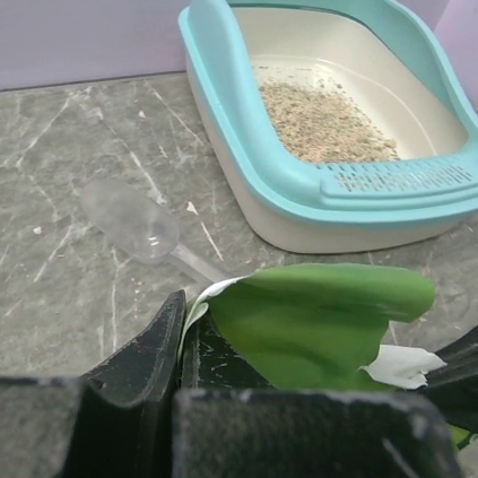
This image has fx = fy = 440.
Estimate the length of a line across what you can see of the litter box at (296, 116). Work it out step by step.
Real size: about 31.7 cm
Edges: (216, 154), (441, 49)
Size in pixels = sqrt((441 - 216)^2 + (154 - 49)^2) = 248 px
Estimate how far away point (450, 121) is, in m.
0.554
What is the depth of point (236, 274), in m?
0.483
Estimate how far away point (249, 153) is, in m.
0.458
